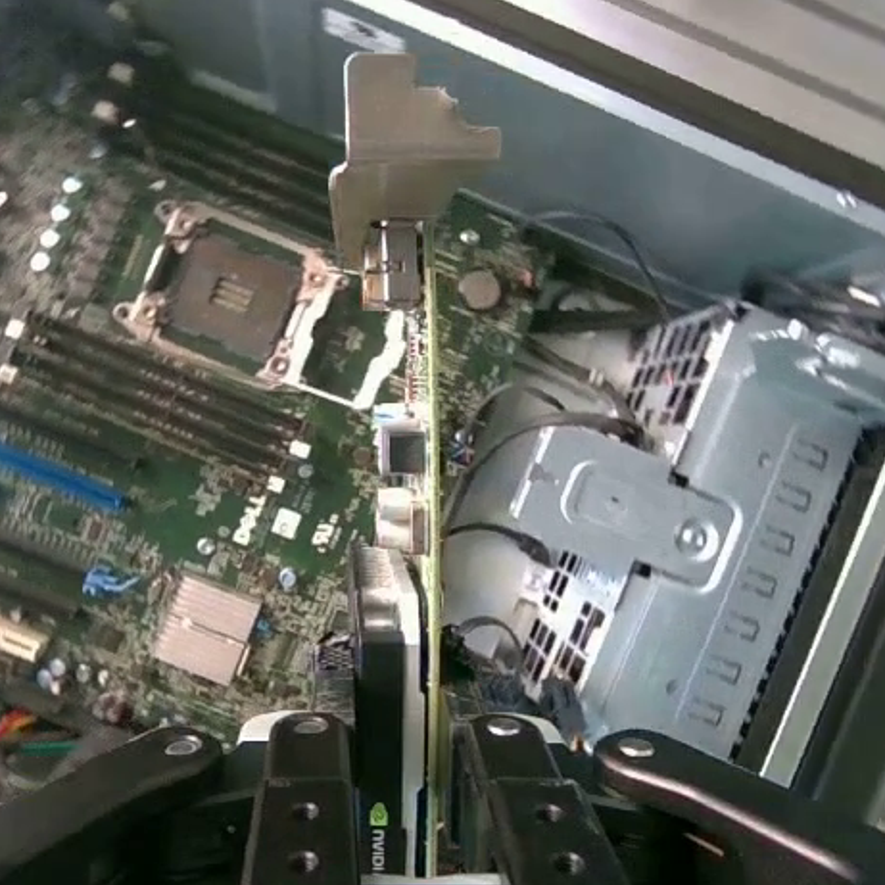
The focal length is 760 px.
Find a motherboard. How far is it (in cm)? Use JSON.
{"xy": [110, 502], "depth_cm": 37.0}
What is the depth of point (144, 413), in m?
0.38
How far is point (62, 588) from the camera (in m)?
0.38
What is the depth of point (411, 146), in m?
0.12
